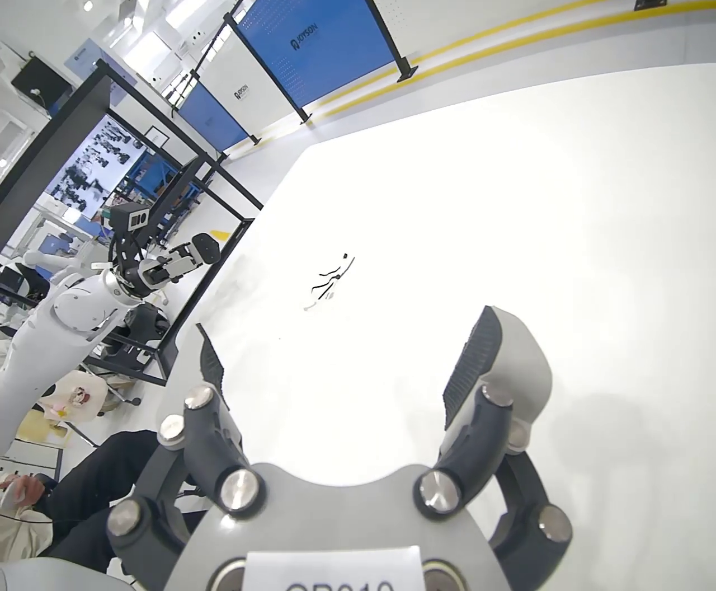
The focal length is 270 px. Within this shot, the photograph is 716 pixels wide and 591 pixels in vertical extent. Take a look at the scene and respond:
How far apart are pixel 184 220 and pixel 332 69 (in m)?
2.53

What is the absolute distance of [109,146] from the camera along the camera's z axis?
2.77 m

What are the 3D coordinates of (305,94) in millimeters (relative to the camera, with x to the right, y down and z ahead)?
(-434, -1898, 2591)

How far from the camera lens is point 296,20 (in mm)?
2050

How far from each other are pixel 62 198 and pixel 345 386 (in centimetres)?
405.9

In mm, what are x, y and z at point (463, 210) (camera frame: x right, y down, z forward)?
(133, -88, 309)

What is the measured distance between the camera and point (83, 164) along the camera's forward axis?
2.70m

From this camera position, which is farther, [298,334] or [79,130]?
[79,130]

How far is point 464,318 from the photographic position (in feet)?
0.80

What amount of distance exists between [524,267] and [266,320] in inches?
13.97

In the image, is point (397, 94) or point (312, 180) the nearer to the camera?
point (312, 180)

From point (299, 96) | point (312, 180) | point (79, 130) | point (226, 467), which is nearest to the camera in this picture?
point (226, 467)

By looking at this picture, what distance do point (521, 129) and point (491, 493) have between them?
15.19 inches

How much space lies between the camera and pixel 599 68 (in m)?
1.06

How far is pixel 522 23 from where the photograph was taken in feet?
4.94

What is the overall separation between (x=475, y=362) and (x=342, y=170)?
541 millimetres

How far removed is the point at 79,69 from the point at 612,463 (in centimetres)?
426.5

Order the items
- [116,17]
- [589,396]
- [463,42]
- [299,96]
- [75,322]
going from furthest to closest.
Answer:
[116,17] > [299,96] > [463,42] > [75,322] > [589,396]

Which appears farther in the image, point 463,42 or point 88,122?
point 463,42

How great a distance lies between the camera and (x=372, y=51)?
207.7 centimetres

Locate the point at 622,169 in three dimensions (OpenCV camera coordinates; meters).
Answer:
(0.245, -0.104, 0.218)

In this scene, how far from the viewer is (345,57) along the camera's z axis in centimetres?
219.0

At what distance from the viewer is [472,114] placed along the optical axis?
0.40 m
